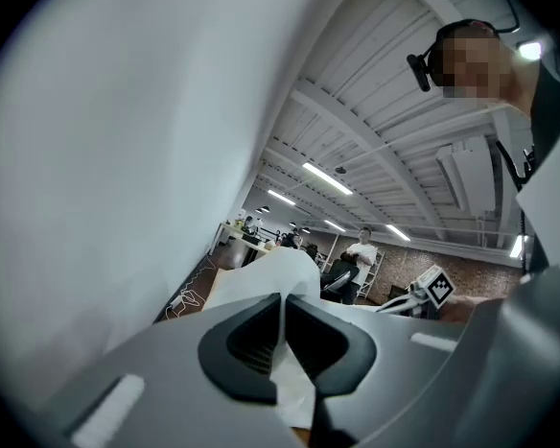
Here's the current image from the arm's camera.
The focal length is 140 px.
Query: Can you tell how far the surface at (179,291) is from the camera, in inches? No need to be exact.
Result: About 52 in
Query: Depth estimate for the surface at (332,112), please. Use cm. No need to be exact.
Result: About 157 cm
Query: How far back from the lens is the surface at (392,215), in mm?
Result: About 4122 mm
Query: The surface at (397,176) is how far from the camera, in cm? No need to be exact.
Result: About 203 cm
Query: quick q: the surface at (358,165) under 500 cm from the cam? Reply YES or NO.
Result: YES
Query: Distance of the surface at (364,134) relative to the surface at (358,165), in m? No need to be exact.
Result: About 1.19 m
